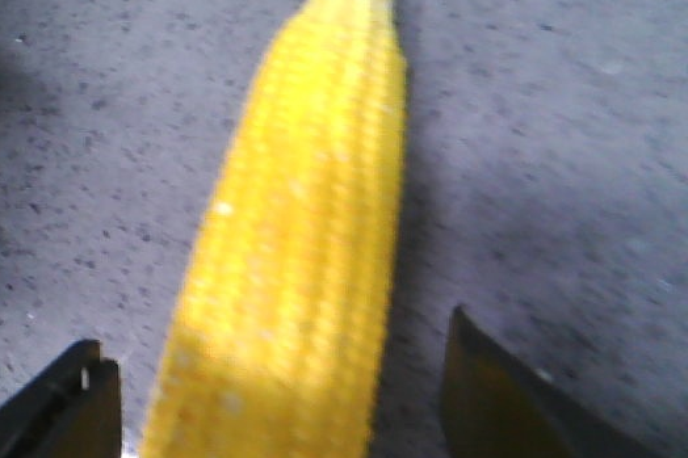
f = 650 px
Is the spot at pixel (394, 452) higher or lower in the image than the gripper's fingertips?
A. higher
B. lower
B
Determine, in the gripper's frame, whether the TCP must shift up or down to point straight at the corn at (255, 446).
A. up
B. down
B
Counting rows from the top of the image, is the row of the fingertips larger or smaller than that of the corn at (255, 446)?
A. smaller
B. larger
A
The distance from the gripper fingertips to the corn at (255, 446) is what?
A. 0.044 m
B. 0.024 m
B
